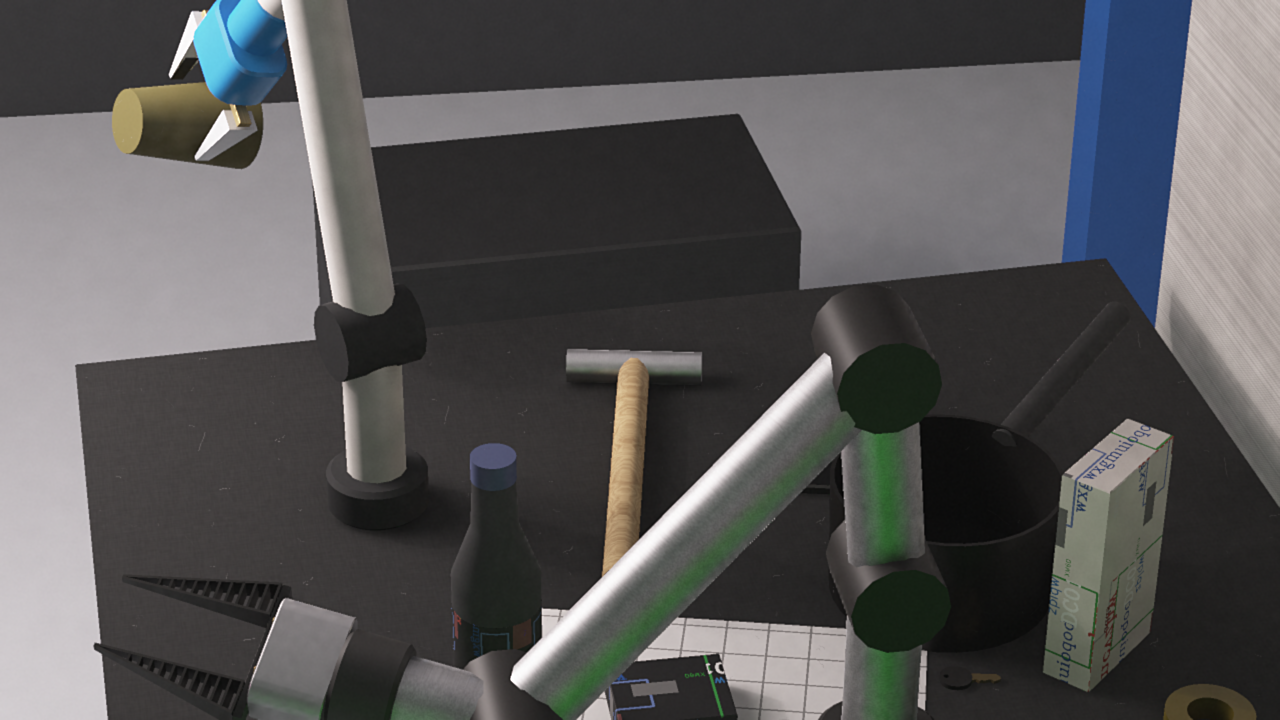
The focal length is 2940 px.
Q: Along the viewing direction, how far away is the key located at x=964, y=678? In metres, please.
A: 2.08 m
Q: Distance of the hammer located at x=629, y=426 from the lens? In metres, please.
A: 2.31 m
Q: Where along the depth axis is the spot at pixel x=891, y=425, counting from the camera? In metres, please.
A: 1.80 m
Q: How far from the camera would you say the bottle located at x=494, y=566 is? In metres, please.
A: 1.92 m
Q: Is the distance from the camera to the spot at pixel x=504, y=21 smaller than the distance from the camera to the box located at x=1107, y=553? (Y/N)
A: N
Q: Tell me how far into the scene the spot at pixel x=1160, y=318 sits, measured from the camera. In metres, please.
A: 2.64 m
